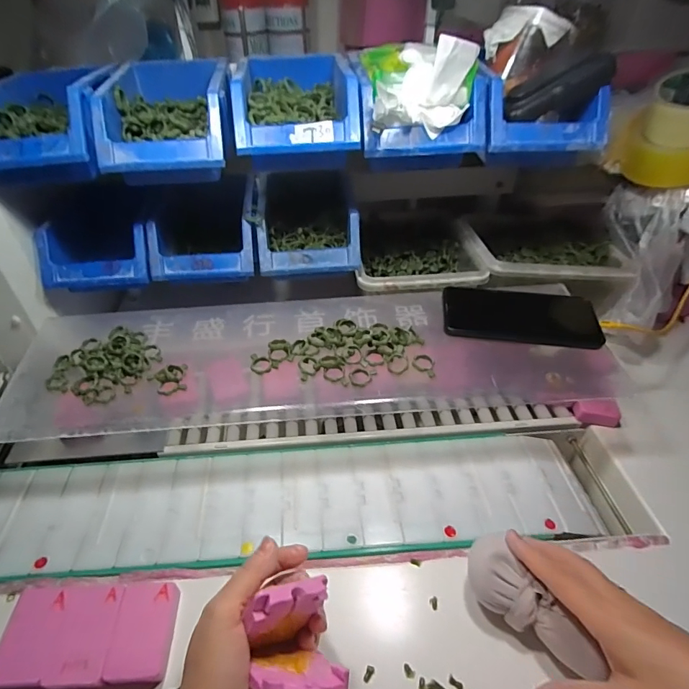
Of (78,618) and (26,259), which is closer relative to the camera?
(78,618)

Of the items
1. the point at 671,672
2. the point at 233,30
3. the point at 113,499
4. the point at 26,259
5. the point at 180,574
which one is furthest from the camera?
the point at 233,30

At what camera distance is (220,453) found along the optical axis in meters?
0.466

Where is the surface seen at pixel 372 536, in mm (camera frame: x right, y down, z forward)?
(26, 182, 397)

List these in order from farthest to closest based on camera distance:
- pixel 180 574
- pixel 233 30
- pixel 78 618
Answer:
pixel 233 30
pixel 180 574
pixel 78 618

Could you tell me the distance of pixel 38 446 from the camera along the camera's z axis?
18.96 inches

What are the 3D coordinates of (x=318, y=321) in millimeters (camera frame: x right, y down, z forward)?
(-31, -25, 491)

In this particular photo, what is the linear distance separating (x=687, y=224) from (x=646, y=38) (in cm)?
44.8

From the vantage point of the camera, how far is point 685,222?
0.552m

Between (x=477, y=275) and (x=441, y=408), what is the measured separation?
0.167 metres

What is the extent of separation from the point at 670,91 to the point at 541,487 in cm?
47.2

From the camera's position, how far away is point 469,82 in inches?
17.42

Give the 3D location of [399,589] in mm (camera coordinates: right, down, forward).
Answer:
(48, 216, 369)

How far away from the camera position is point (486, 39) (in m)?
0.488

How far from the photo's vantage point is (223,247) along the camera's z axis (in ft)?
1.938

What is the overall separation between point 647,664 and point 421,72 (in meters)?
0.497

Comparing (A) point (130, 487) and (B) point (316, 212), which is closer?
(A) point (130, 487)

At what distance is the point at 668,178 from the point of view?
538mm

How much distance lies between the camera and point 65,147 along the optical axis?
40.9 cm

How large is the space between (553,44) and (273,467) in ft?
1.737

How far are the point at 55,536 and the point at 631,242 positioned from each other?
29.01 inches

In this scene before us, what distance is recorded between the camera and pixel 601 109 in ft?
1.500
